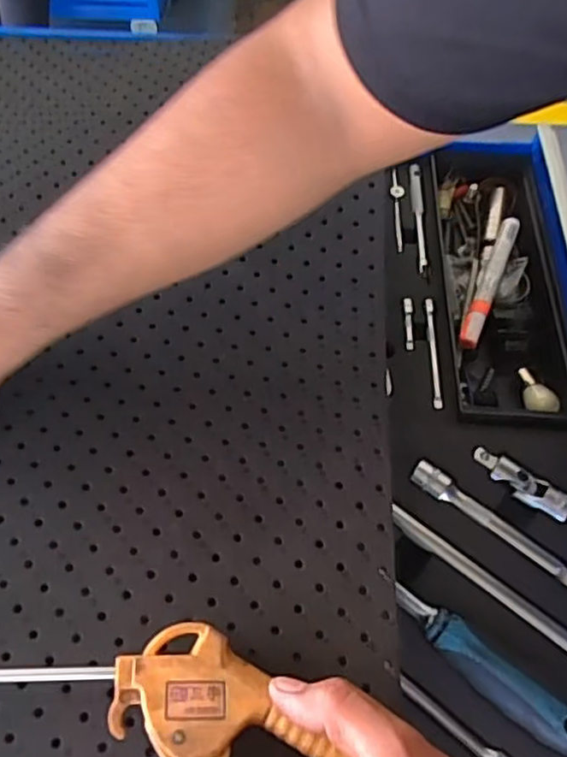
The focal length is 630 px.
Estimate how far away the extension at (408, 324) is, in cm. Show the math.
Edge pixels: (408, 297), (409, 351)
Real size parallel to the image plane ≈ 4.5 cm
Apparent size = √((409 - 408)² + (351 - 297)²) = 54 px
Distance from the camera = focal length × real size / apparent size = 630 × 4.5 / 54 = 52.5 cm
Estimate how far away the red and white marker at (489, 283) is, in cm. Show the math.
Edge pixels: (513, 217), (463, 349)
Real size parallel to the image plane ≈ 12.1 cm
Apparent size = √((513 - 463)² + (349 - 217)²) = 141 px
Distance from the camera = focal length × real size / apparent size = 630 × 12.1 / 141 = 54.1 cm
